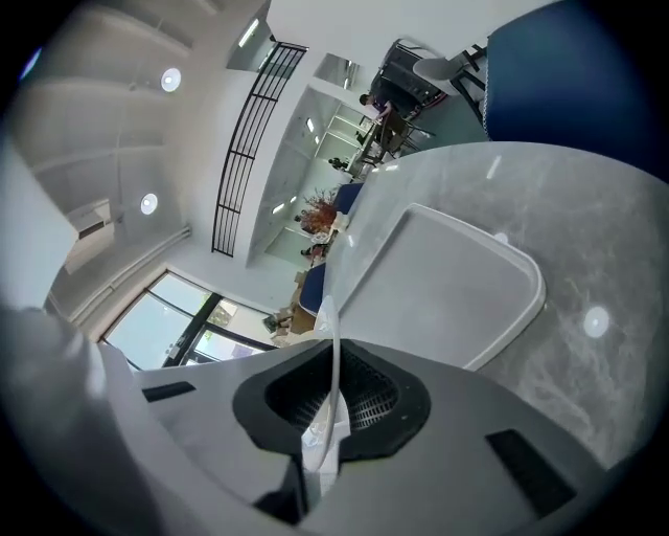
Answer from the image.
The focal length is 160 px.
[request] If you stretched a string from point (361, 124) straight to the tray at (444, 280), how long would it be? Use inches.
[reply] 242.0 inches
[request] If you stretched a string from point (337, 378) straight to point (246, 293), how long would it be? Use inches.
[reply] 182.3 inches
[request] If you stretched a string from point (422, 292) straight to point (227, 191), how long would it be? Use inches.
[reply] 190.8 inches
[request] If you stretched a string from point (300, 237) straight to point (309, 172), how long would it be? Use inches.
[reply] 104.5 inches
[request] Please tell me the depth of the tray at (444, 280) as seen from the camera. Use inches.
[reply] 6.6 inches
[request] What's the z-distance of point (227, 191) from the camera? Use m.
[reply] 3.461 metres
